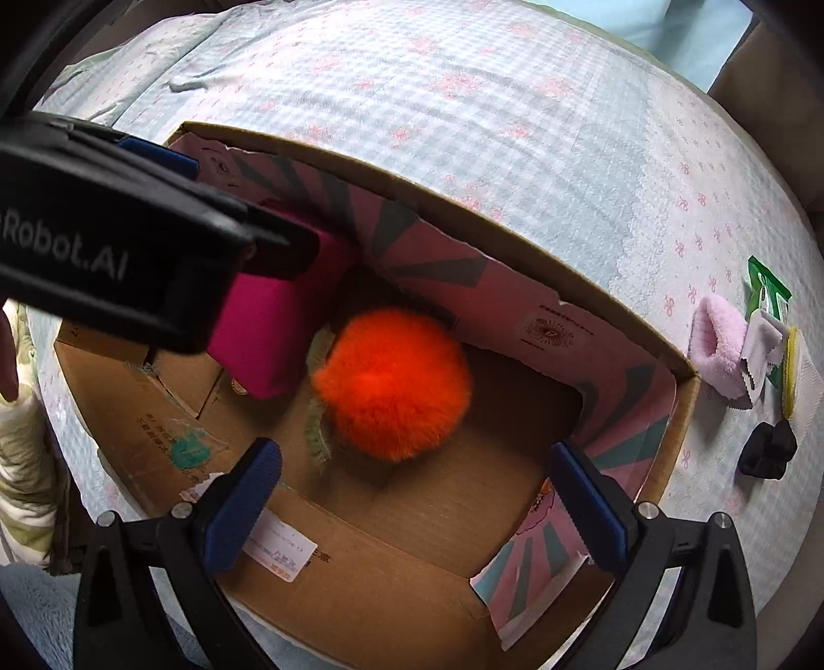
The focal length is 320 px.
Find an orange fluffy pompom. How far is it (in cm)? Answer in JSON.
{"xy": [393, 385], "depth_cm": 13.3}
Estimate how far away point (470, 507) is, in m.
0.174
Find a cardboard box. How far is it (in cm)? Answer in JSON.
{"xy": [384, 594], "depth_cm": 12.1}
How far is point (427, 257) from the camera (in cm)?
13.2
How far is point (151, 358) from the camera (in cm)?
19.6
